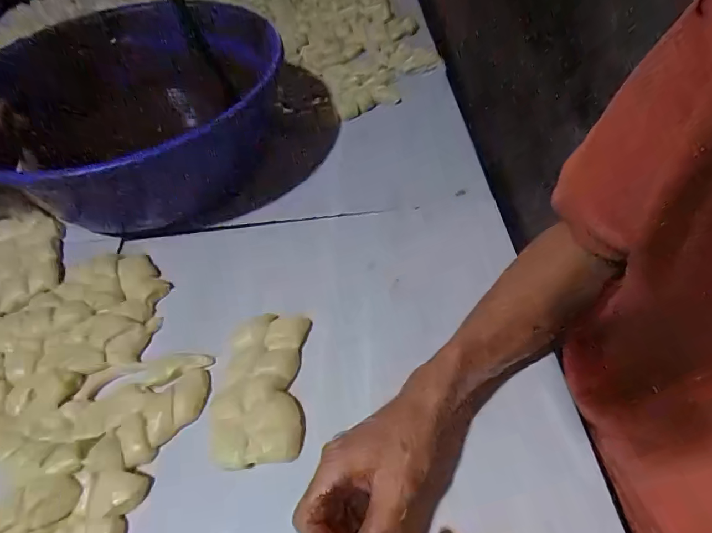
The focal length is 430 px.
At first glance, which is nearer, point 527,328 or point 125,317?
point 527,328

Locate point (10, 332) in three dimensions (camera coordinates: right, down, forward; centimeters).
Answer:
(-38.0, 7.2, 47.4)

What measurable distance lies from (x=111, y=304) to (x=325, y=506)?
348 millimetres

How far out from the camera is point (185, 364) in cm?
44.9

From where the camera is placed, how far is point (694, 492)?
291 millimetres

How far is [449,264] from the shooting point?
63.3 centimetres

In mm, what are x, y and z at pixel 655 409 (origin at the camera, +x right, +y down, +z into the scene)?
(217, 104, 313)

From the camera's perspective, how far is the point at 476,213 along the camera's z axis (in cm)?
63.5

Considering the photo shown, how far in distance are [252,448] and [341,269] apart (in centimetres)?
29.0

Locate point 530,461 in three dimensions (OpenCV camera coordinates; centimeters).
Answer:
(15.2, 17.1, 37.8)

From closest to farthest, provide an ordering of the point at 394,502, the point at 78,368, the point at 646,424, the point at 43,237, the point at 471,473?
1. the point at 394,502
2. the point at 646,424
3. the point at 471,473
4. the point at 78,368
5. the point at 43,237

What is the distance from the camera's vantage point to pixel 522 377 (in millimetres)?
412

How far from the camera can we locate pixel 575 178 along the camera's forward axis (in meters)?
0.37

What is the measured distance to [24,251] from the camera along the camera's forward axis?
555 mm

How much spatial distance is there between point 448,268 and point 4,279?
1.893 ft

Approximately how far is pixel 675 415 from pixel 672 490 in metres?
0.06

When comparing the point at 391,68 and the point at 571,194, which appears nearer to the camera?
the point at 571,194

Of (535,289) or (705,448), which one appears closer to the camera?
(705,448)

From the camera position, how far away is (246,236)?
22.41 inches

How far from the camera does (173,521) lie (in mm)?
657

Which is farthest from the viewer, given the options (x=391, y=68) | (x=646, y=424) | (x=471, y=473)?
(x=391, y=68)

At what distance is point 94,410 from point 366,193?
0.55 m

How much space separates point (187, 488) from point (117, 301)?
14.32 inches
